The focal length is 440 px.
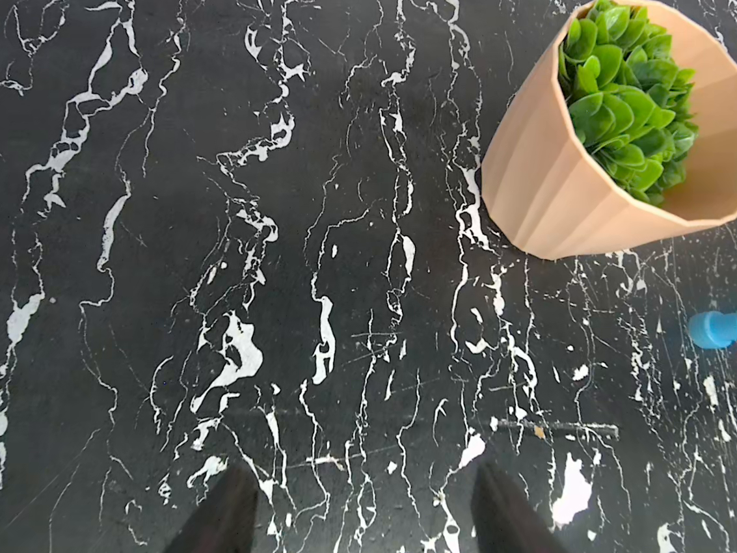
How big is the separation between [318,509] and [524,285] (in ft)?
0.645

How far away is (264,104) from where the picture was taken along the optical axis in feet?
1.022

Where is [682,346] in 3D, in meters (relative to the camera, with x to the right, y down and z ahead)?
(0.242, 0.049, 0.341)

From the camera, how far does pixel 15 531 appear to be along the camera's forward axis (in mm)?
231

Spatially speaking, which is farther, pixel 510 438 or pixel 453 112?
pixel 453 112

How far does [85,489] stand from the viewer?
0.241 m

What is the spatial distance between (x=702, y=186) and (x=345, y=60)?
255 mm

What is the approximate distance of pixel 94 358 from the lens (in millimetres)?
254

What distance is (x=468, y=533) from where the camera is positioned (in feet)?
0.912

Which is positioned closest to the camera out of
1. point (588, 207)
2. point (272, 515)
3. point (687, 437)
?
point (588, 207)

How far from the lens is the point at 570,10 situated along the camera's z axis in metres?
0.402

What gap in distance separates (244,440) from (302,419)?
0.035m

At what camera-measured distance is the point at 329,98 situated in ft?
1.063

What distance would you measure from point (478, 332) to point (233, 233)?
0.178m

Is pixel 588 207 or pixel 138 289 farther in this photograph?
pixel 138 289

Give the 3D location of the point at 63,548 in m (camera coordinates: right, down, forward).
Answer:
(-0.155, 0.129, 0.234)

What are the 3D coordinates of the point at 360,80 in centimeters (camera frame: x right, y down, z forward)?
(-0.6, -14.5, 33.4)

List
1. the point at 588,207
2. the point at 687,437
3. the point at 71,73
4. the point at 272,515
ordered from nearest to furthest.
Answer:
1. the point at 588,207
2. the point at 272,515
3. the point at 71,73
4. the point at 687,437

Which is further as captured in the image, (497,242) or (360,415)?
(497,242)

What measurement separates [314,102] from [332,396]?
198mm

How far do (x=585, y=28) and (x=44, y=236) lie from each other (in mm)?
330

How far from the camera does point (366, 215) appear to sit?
309 mm

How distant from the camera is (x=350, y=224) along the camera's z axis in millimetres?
305
